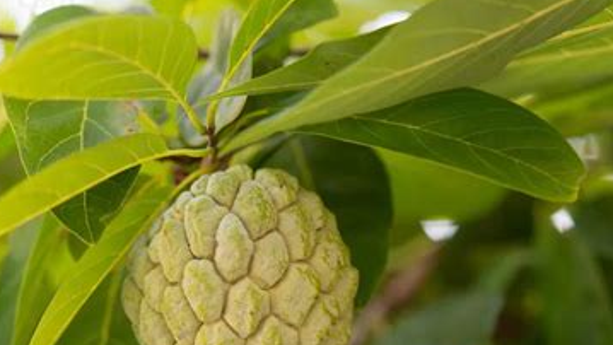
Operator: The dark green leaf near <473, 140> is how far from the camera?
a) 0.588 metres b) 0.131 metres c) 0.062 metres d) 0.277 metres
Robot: a)
